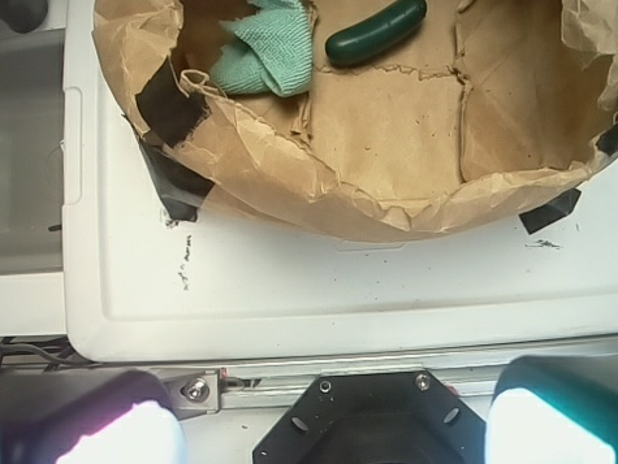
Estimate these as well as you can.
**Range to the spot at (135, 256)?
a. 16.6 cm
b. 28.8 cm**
b.

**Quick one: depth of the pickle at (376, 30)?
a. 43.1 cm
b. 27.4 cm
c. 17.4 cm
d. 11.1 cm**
b.

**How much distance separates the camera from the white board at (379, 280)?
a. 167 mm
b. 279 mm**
b.

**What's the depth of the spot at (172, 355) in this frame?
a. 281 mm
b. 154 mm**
a.

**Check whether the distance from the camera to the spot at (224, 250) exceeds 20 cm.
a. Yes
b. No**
a.

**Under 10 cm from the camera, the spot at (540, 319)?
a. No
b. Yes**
a.

